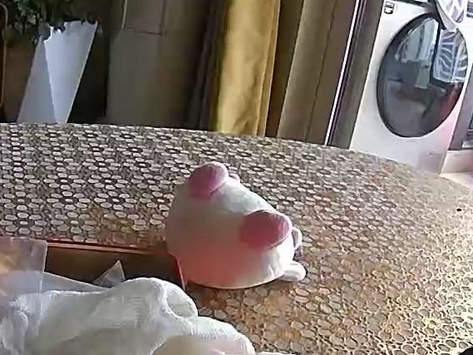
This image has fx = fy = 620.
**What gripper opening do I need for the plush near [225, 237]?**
10.6cm

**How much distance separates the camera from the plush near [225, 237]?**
47.9cm

